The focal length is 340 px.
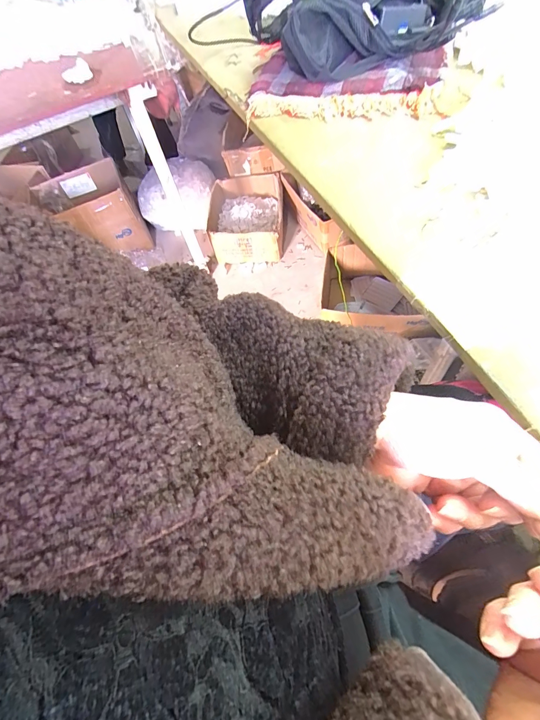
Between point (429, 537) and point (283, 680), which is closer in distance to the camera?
point (283, 680)

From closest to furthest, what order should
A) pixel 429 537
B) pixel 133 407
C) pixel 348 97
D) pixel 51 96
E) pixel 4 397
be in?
pixel 4 397
pixel 133 407
pixel 429 537
pixel 348 97
pixel 51 96

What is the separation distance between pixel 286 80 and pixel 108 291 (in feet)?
1.964

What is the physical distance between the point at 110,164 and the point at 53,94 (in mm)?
656

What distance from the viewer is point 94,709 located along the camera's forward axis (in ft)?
0.314

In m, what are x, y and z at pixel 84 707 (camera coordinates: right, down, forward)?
(-0.052, 0.098, 0.095)

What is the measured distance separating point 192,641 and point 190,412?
0.076 metres

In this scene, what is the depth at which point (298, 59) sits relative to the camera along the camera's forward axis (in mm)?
493

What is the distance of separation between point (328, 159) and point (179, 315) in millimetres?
434

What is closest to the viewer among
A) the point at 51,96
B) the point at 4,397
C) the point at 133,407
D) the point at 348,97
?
the point at 4,397

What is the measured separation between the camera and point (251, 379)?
0.226 metres

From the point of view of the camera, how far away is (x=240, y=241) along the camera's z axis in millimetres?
1326

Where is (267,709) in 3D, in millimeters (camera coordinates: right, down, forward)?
(-1, 121, 117)

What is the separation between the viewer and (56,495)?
88 millimetres

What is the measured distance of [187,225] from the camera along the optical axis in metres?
1.463

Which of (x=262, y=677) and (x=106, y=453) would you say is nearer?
(x=106, y=453)

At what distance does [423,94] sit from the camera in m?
0.457

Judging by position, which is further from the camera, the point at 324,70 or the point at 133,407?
the point at 324,70

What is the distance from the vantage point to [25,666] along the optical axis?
0.097 meters

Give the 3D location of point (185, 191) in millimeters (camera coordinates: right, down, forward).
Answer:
(-362, -718, 1440)

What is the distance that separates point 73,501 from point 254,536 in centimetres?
5.6

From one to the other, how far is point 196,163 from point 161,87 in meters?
0.640

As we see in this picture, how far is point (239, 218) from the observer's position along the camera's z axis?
1439mm
